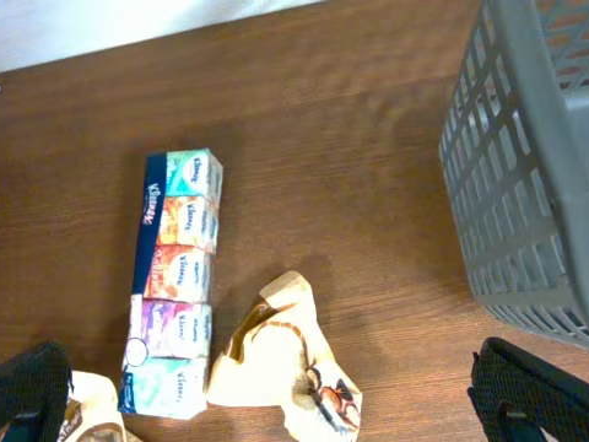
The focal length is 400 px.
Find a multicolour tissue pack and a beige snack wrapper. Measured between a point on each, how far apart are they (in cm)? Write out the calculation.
Multicolour tissue pack: pixel (167, 344), depth: about 37.8 cm
Beige snack wrapper: pixel (276, 368), depth: about 38.2 cm
Difference across the image: about 10.7 cm
Depth difference = 38.2 - 37.8 = 0.4 cm
Straight-line distance = sqrt(difference across the image^2 + depth difference^2) = sqrt(10.7^2 + 0.4^2) = 10.7 cm
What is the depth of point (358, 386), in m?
0.405
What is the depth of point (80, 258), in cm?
48.2
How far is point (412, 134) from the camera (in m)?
0.468
